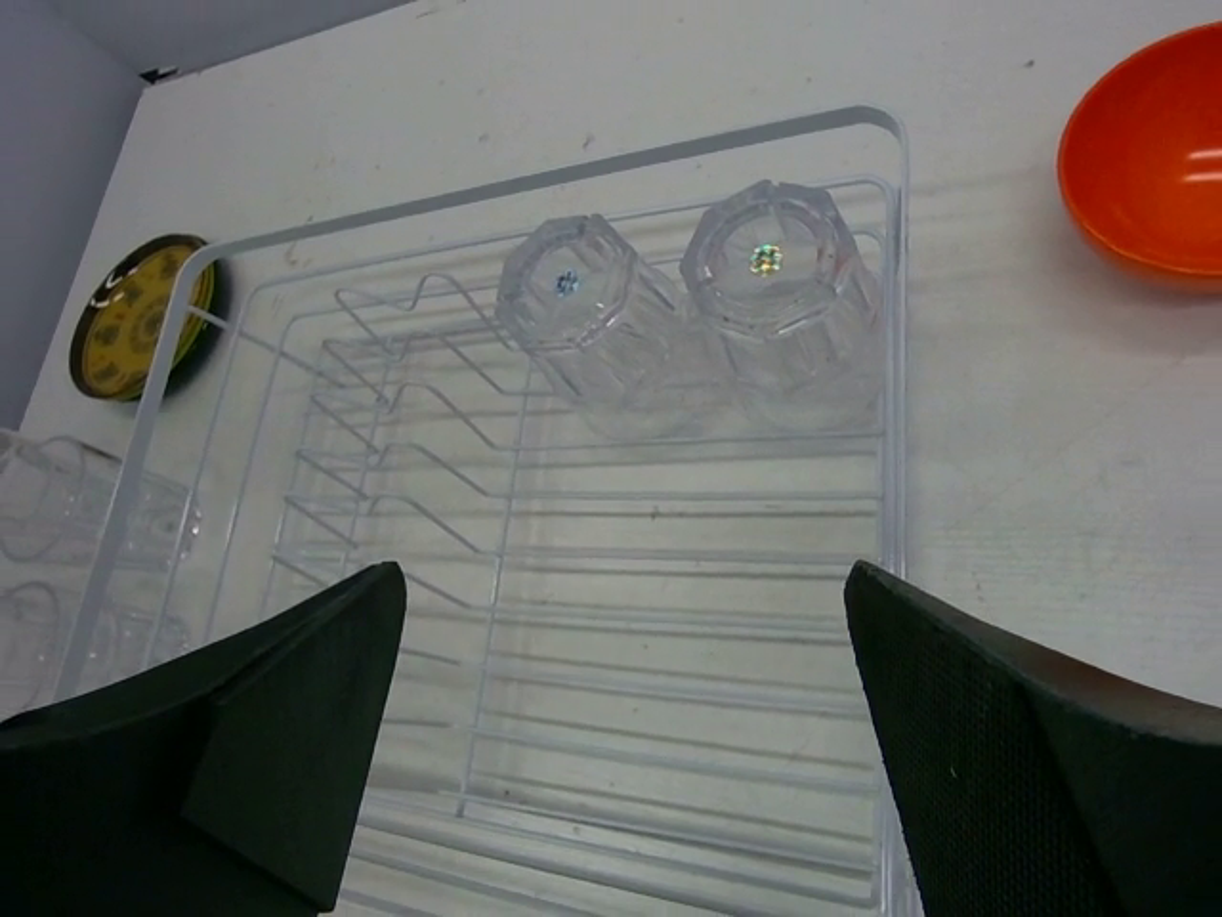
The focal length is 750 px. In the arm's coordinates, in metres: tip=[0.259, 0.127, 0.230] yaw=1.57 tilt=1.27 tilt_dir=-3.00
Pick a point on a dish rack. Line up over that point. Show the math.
Dish rack: at (625, 726)
Spot straight below the gripper: (829, 664)
Offset right in the picture: about -0.099 m
Offset up in the picture: about -0.024 m
Picture right, in the arm's axes = (cos(yaw), sin(yaw)) = (cos(1.57), sin(1.57)) = (0.001, 1.000)
Picture up, in the arm's axes = (-sin(yaw), cos(yaw)) = (-1.000, 0.001)
Move = offset right * picture right + offset up * picture up = -0.099 * (0.001, 1.000) + (-0.024) * (-1.000, 0.001) = (0.024, -0.099) m
Target = tip + move = (0.259, 0.127) + (0.024, -0.099) = (0.283, 0.028) m
Distance to move = sqrt(0.024^2 + (-0.099)^2) = 0.102 m
Lined up already (within 0.02 m)? 0.102 >= 0.02, so no
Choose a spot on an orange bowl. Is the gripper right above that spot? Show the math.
Orange bowl: at (1138, 163)
Spot straight below the gripper: (829, 664)
Offset right in the picture: about 0.154 m
Offset up in the picture: about 0.195 m
Picture right, in the arm's axes = (cos(yaw), sin(yaw)) = (cos(1.57), sin(1.57)) = (0.001, 1.000)
Picture up, in the arm's axes = (-sin(yaw), cos(yaw)) = (-1.000, 0.001)
Move = offset right * picture right + offset up * picture up = 0.154 * (0.001, 1.000) + 0.195 * (-1.000, 0.001) = (-0.195, 0.154) m
Target = tip + move = (0.259, 0.127) + (-0.195, 0.154) = (0.064, 0.281) m
Distance to move = sqrt((-0.195)^2 + 0.154^2) = 0.248 m
Lined up (within 0.02 m)? 0.248 >= 0.02, so no
